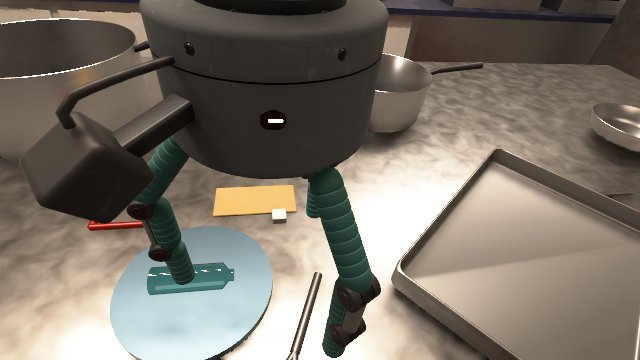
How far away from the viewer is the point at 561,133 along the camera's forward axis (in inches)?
42.77

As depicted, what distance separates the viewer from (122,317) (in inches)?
19.73

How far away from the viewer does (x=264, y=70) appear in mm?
104

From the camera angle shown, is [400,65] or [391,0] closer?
[400,65]

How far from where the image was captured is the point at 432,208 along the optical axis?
0.76 metres

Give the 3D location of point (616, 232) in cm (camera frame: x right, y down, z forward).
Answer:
(66.4, 11.8, 72.3)

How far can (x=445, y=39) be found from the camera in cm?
254.7

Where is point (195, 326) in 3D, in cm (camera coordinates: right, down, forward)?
(-19.2, 22.6, 49.9)

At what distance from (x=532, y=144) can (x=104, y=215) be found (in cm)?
118.2

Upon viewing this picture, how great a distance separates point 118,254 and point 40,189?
24.03 inches

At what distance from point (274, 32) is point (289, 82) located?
0.02 m

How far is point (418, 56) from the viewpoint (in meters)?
2.60

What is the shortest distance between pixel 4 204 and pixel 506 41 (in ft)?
10.37

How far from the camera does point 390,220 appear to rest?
28.41 inches

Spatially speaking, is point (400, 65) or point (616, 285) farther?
point (400, 65)

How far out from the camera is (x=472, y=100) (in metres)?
1.23

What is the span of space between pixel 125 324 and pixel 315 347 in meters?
0.29

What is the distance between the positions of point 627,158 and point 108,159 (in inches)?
53.35

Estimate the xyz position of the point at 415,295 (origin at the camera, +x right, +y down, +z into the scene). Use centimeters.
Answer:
(16.3, 19.7, 55.2)

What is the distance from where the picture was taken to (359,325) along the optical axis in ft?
0.61

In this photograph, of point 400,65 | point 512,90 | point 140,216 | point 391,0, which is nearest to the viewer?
point 140,216

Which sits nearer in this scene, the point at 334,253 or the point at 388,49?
the point at 334,253

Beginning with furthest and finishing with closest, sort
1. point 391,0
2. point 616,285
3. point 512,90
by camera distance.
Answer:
point 391,0
point 512,90
point 616,285
